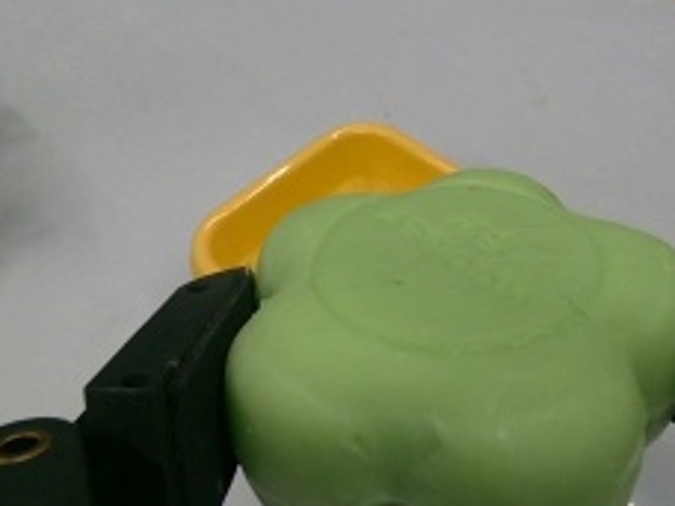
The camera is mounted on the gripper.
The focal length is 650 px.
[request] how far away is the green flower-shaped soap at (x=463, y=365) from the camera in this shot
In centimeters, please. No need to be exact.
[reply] Estimated at 6 centimeters.
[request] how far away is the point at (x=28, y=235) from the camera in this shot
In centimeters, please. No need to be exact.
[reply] Estimated at 29 centimeters.
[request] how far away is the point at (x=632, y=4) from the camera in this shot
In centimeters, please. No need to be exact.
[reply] Estimated at 35 centimeters.
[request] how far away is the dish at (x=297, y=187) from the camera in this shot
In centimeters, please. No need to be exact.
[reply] Estimated at 24 centimeters.
